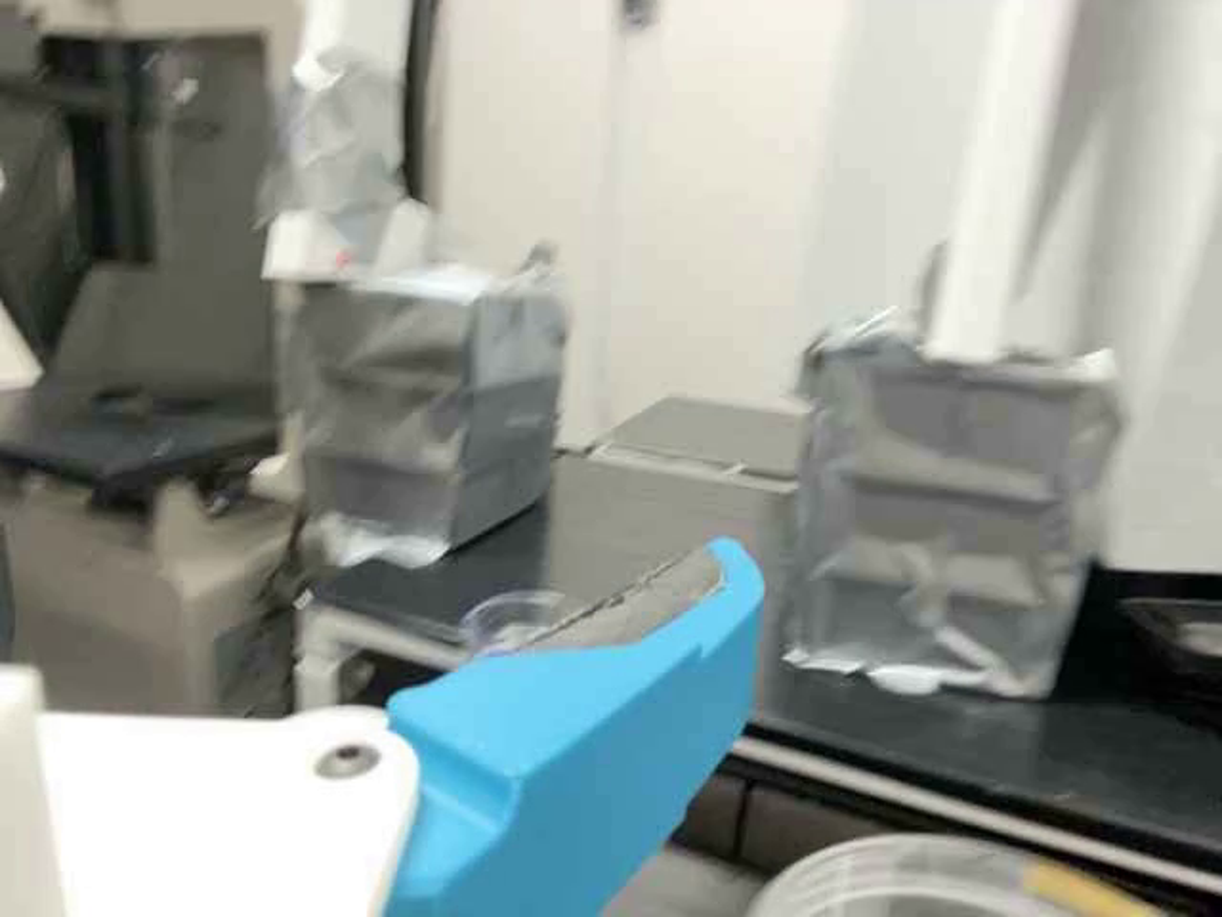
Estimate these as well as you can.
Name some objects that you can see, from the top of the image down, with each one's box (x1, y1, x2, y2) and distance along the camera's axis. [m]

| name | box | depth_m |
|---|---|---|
| silver foil-wrapped box | [284, 264, 567, 565] | 0.352 |
| silver foil-wrapped box | [787, 321, 1121, 697] | 0.275 |
| gray flat panel | [607, 397, 802, 480] | 0.640 |
| clear plastic cup | [460, 590, 584, 655] | 0.232 |
| black tray | [1121, 598, 1222, 726] | 0.271 |

